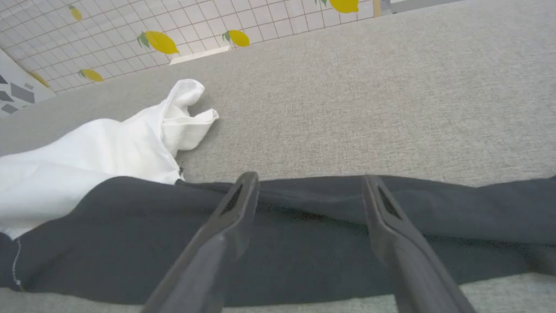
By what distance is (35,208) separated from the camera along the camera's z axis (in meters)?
0.197

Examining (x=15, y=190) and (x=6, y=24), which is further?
(x=6, y=24)

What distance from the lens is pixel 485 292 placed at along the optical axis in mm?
117

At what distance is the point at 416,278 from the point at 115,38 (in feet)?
3.581

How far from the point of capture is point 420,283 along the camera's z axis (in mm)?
62

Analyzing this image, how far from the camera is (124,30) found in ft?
2.896

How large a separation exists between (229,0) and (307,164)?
0.753 meters

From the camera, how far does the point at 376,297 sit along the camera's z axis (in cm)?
13.0

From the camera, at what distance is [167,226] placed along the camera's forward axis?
19.0 centimetres

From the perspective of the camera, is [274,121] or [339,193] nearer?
[339,193]

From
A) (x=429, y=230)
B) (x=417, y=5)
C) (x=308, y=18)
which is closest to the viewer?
(x=429, y=230)

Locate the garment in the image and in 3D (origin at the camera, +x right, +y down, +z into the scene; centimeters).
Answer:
[115,228], at (-11.2, 5.0, 19.6)

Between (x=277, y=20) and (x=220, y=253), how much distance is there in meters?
0.844

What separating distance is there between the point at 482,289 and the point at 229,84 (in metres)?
0.269

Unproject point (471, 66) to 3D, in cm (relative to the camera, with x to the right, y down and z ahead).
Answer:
(15.8, -7.3, 20.6)

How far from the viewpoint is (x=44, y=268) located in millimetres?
197

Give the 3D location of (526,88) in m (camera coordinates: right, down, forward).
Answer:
(0.180, -0.050, 0.177)

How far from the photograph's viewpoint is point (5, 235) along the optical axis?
206mm
